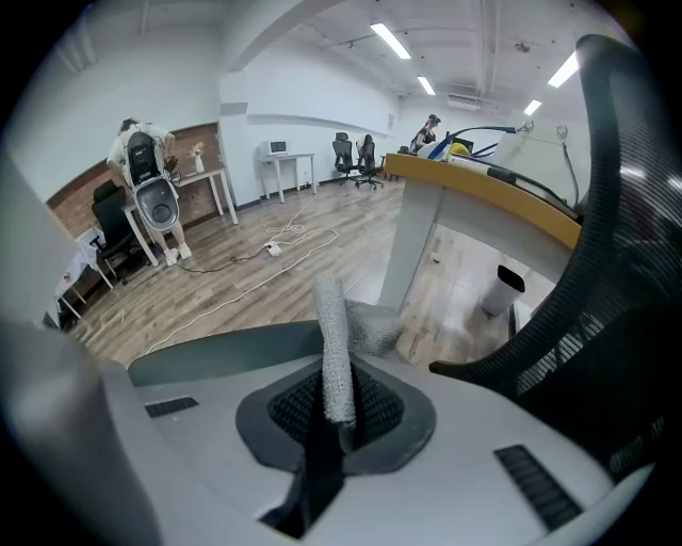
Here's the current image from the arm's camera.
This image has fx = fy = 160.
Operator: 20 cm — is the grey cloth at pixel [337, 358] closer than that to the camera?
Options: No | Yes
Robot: Yes
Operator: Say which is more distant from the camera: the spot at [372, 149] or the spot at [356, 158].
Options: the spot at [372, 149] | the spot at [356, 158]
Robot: the spot at [356, 158]
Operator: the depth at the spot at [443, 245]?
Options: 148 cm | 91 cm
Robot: 148 cm
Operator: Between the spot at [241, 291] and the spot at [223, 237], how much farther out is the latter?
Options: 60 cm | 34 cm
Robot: 60 cm
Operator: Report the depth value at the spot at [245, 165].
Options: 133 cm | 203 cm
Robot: 203 cm
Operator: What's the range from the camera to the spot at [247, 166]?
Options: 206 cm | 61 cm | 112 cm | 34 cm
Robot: 206 cm
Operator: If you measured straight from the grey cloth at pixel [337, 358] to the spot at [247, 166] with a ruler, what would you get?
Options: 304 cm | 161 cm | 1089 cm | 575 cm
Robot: 304 cm
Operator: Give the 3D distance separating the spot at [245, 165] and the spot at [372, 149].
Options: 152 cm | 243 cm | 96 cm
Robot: 243 cm
